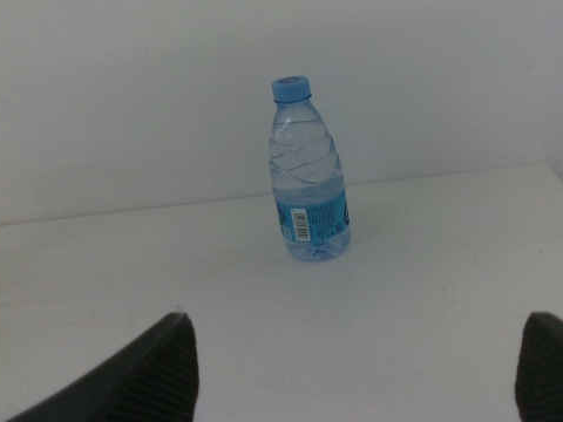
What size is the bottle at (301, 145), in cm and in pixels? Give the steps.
True size ≈ 16.4 cm
Endpoints: (292, 76), (318, 259)
Apparent size = √((318 - 292)² + (259 - 76)²) = 185 px
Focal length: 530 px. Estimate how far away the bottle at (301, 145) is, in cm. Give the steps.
Depth = focal length · true size / apparent size = 530 · 16.4 / 185 = 47.0 cm
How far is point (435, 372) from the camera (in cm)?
34.7
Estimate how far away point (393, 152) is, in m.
0.627
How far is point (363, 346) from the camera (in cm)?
38.1
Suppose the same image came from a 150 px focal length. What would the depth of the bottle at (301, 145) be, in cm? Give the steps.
Depth = focal length · true size / apparent size = 150 · 16.4 / 185 = 13.3 cm
